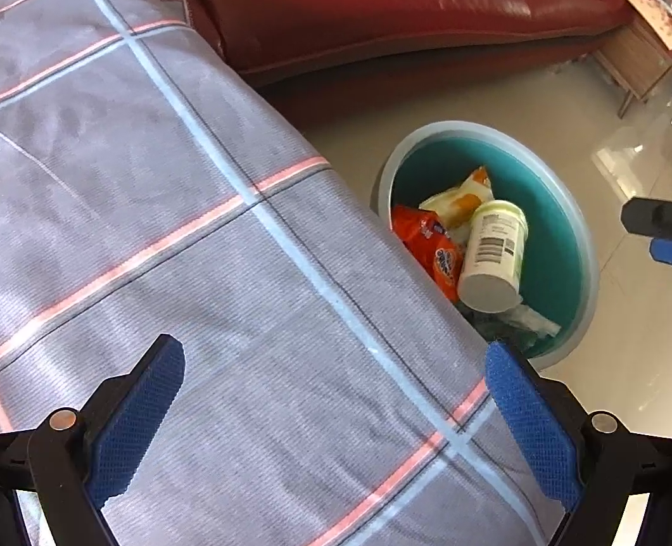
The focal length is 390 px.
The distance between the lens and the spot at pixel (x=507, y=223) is 12 inches.
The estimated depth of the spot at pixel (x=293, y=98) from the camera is 22 inches.
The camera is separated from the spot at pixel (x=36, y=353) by 5 inches.
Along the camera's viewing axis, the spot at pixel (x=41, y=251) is 6 inches out.
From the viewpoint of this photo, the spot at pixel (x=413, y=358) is 7 inches away.
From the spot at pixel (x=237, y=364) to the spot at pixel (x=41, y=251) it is 4 inches.
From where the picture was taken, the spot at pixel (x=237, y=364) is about 6 inches away.
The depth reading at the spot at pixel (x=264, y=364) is 6 inches.
